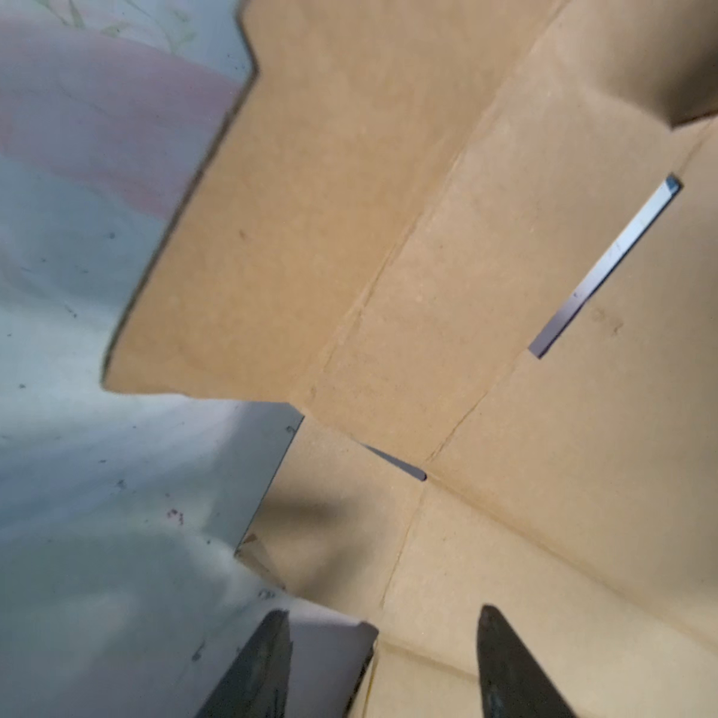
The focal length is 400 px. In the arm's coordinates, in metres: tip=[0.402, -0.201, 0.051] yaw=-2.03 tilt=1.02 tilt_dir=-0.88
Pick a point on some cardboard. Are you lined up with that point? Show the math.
Cardboard: at (629, 404)
Spot straight below the gripper: (320, 605)
Gap right in the picture ≈ 0.076 m
Gap up in the picture ≈ 0.054 m
Picture right, in the arm's axes = (cos(yaw), sin(yaw)) = (cos(-2.03), sin(-2.03)) = (-0.443, -0.896)
Picture up, in the arm's axes = (-sin(yaw), cos(yaw)) = (0.896, -0.443)
Move = gap right × picture right + gap up × picture up = 0.076 × (-0.443, -0.896) + 0.054 × (0.896, -0.443) = (0.015, -0.092) m
Goal = tip + move = (0.402, -0.201) + (0.015, -0.092) = (0.417, -0.293) m
Distance to move = √(0.015² + (-0.092)²) = 0.093 m
Lined up (within 0.02 m)? 0.093 ≥ 0.02, so no
